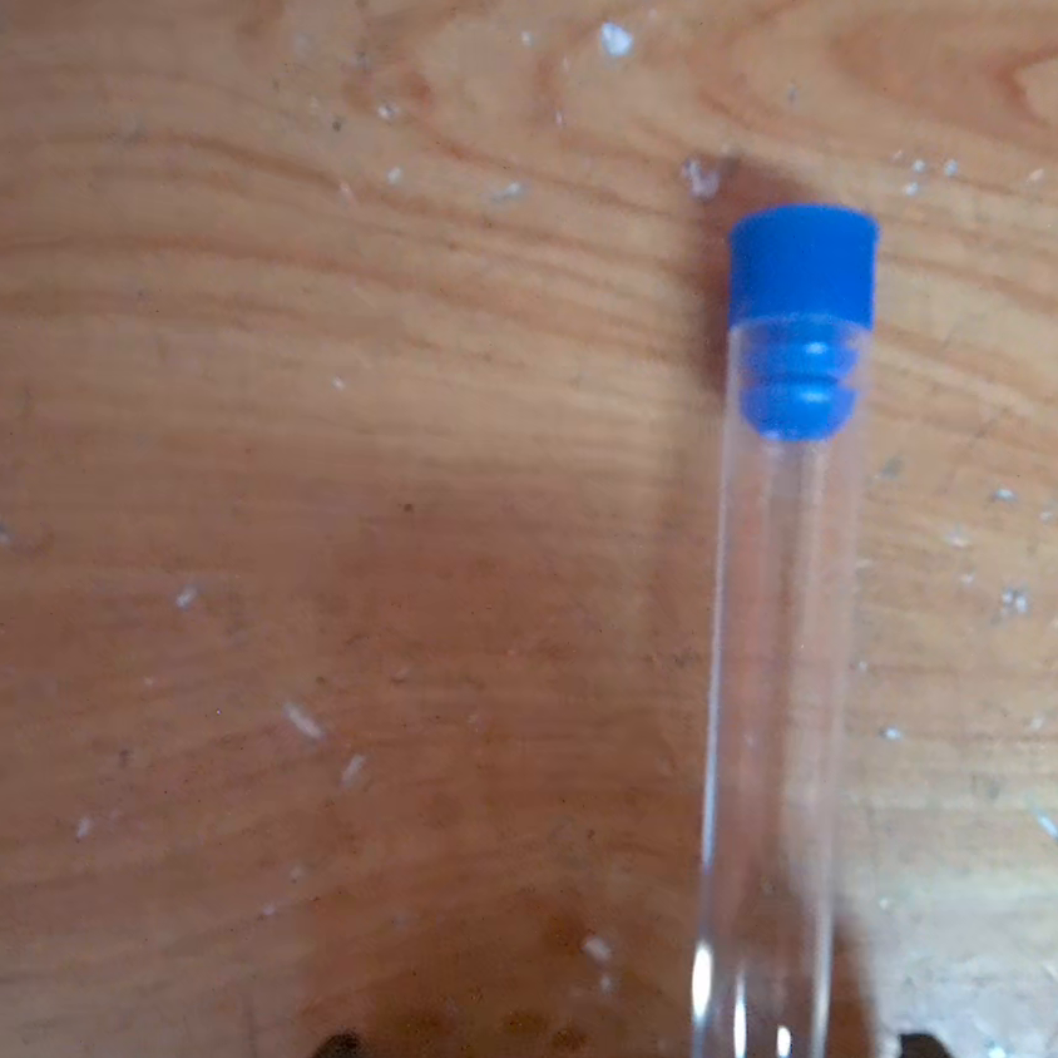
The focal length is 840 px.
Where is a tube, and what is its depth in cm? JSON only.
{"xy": [805, 251], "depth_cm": 8.7}
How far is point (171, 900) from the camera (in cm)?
9.3
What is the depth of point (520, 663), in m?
0.10
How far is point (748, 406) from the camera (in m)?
0.09
